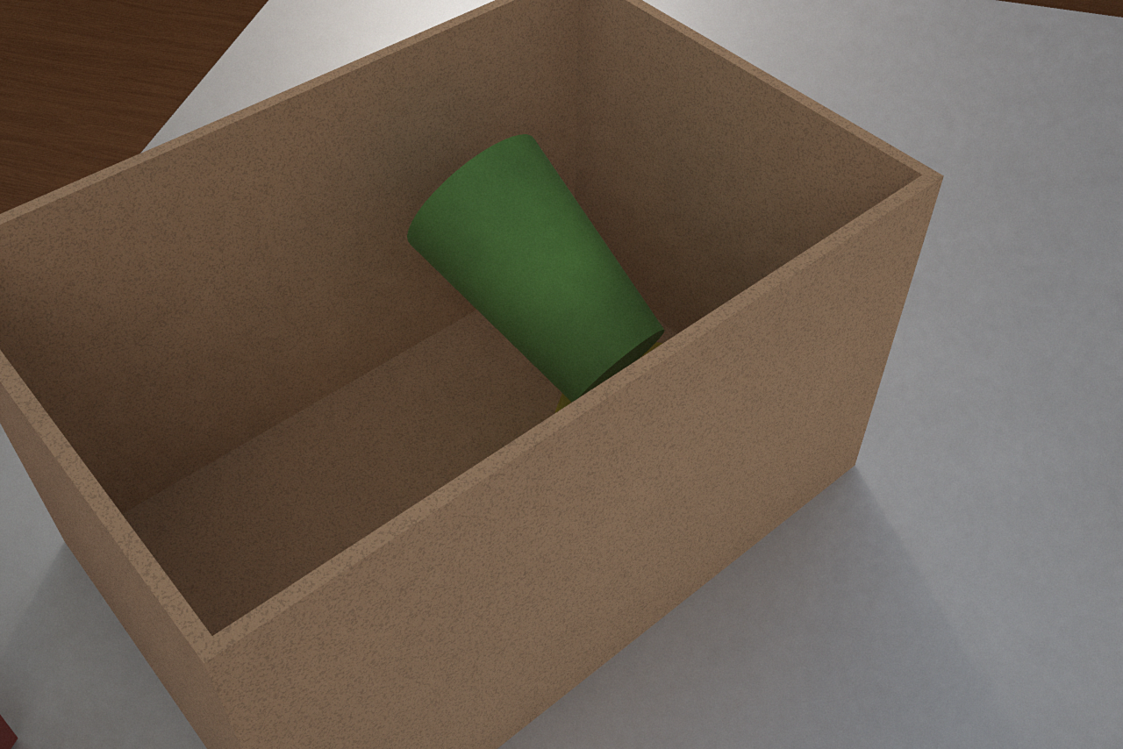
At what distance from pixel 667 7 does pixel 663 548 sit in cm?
49.5

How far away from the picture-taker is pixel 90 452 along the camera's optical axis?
1.615 ft

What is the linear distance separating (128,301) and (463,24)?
178mm

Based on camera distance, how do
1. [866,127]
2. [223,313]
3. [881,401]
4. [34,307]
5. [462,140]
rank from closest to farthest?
[34,307] < [223,313] < [462,140] < [881,401] < [866,127]

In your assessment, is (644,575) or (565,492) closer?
(565,492)

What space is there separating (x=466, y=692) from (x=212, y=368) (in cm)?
19.5

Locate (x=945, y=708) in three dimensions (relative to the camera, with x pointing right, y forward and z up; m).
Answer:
(0.153, 0.468, -0.133)

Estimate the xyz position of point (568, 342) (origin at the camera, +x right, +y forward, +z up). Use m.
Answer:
(0.003, 0.464, 0.013)

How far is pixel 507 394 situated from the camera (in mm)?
575

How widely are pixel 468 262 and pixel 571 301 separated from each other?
0.04 m

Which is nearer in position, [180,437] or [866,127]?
[180,437]

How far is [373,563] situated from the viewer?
318mm

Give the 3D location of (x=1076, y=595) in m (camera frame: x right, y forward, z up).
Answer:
(0.221, 0.503, -0.095)

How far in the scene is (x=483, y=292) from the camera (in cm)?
47.4

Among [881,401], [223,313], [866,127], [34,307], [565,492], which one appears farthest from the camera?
[866,127]

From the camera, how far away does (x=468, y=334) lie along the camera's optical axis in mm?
603

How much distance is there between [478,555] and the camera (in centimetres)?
35.5

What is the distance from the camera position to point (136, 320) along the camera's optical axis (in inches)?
18.43

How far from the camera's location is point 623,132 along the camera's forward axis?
1.818ft

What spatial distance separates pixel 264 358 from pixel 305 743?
8.72 inches

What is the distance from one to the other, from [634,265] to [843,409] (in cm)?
15.2

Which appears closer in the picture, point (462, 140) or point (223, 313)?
point (223, 313)

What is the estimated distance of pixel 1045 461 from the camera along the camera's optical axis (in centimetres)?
55.2
